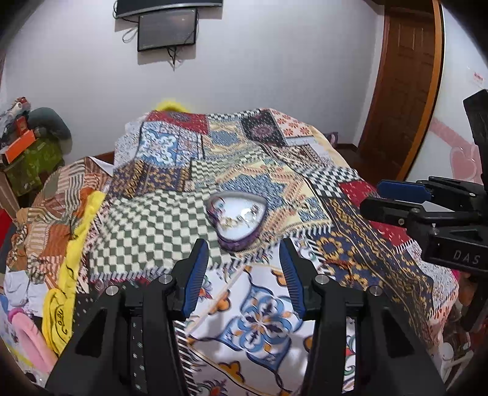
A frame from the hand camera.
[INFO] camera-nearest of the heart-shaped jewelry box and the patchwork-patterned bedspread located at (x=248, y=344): the patchwork-patterned bedspread
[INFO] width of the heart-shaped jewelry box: 8.7 centimeters
